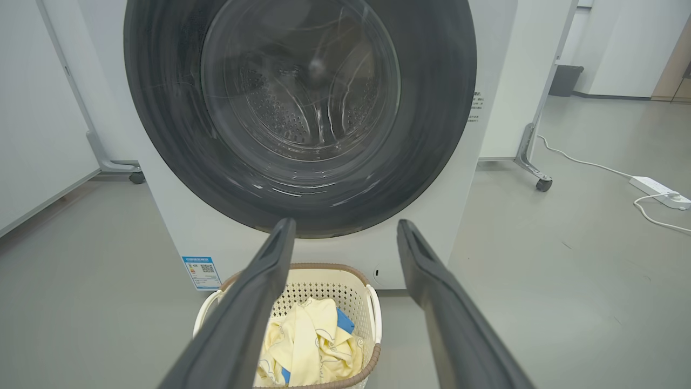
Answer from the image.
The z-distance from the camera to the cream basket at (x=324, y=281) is 543 millimetres.
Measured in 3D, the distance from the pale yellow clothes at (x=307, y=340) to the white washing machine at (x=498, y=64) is 507 millimetres.
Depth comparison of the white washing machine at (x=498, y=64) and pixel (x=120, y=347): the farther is pixel (x=120, y=347).
